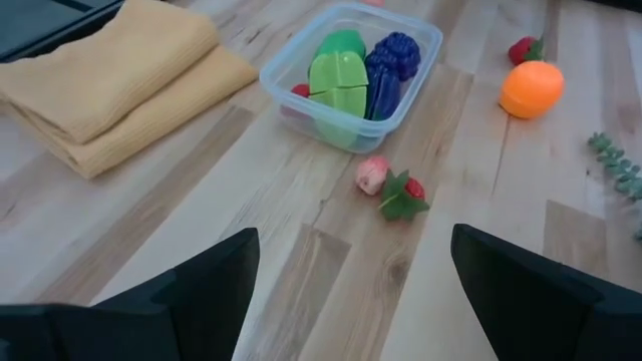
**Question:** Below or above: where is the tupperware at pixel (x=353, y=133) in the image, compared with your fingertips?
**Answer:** above

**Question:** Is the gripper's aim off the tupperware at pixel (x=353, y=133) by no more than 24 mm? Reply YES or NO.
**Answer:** YES

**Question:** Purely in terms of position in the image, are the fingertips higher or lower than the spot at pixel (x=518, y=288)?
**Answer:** higher

